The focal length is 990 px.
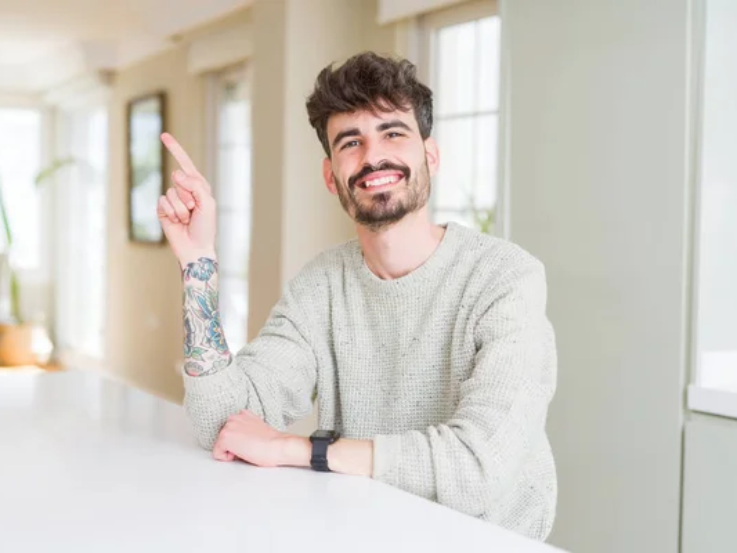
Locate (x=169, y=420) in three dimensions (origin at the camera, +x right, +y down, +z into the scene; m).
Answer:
(-0.36, 0.26, 1.78)

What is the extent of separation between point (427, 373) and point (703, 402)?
0.93 m

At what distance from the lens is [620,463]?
255cm

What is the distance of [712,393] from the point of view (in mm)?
2298

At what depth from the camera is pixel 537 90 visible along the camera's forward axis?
9.25 ft

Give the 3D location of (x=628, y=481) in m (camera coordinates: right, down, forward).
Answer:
(0.66, 0.52, 2.52)

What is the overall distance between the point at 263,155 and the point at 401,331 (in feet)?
9.36

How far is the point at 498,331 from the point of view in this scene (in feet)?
5.14

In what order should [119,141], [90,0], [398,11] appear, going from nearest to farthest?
[398,11]
[90,0]
[119,141]

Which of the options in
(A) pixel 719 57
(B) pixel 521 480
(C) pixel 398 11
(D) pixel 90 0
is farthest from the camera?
(D) pixel 90 0

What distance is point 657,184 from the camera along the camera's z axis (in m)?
2.43

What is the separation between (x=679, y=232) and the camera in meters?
2.38

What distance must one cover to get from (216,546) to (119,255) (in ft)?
21.8

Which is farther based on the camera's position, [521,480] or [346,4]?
[346,4]

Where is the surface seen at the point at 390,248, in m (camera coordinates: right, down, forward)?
(0.04, -0.05, 1.78)

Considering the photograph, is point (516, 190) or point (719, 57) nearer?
point (719, 57)

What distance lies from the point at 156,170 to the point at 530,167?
432 cm

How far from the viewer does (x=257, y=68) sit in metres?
4.52

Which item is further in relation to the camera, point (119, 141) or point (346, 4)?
point (119, 141)

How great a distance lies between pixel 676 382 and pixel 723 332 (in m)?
0.17

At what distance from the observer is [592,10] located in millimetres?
2629

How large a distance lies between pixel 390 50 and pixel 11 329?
590 cm

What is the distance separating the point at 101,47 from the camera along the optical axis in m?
7.53
